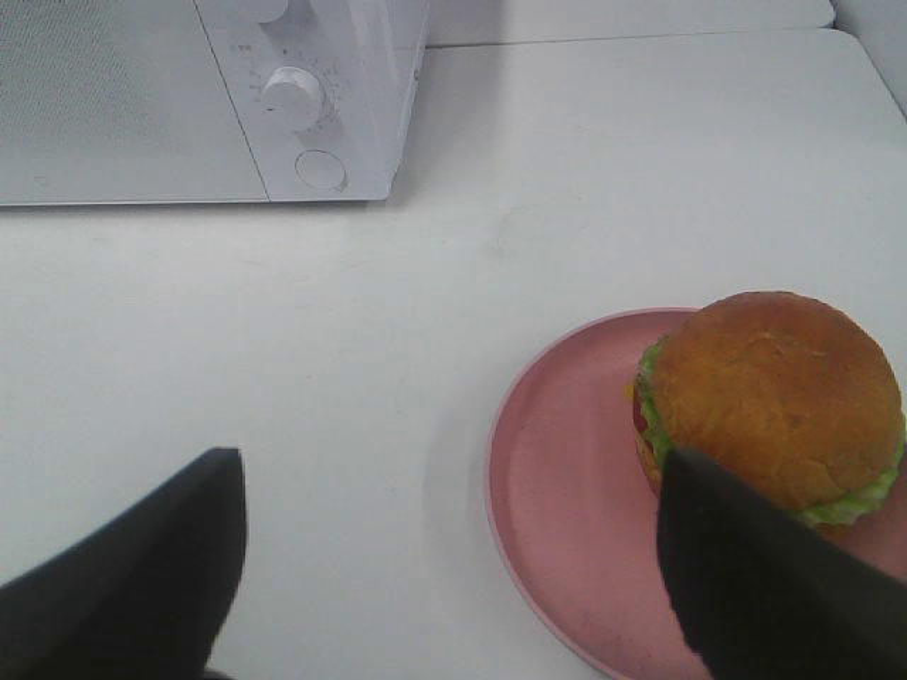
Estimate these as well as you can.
For alignment with the burger, would you move the gripper left or right? Tell me briefly.
=> It's right for the burger.
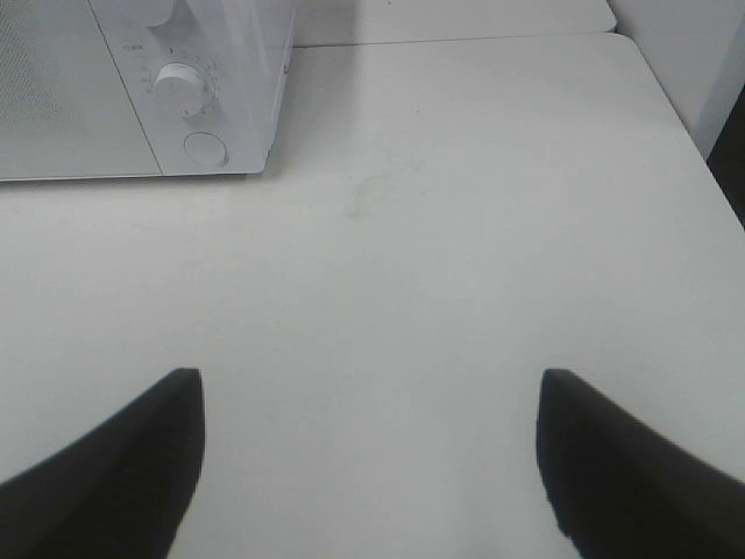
For alignment with the dial at (184, 92), would you move the gripper left or right? Tell me briefly.
=> It's left for the dial at (184, 92).
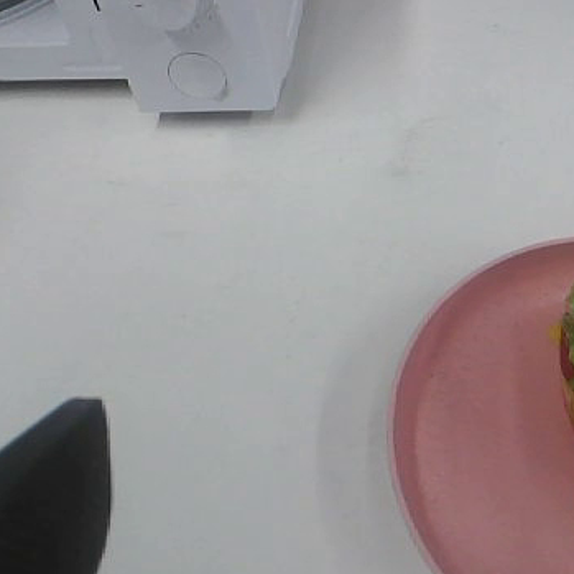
For alignment with the pink plate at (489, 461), would you move the gripper left or right? Tell me briefly.
=> It's right for the pink plate.
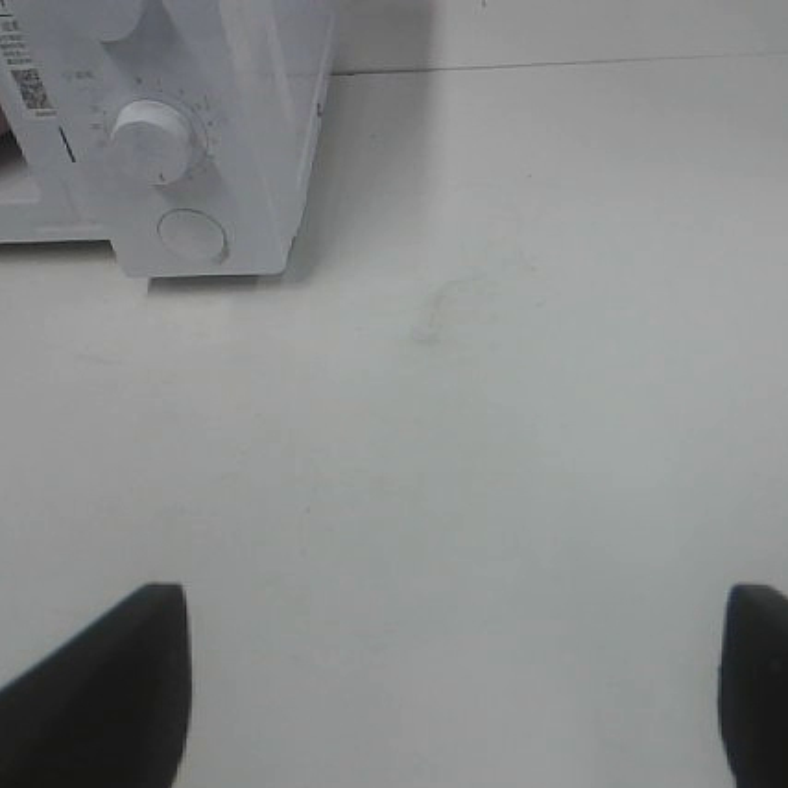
For alignment with the dial at (155, 143), would you move the gripper left or right? Tell me briefly.
=> It's left for the dial at (155, 143).
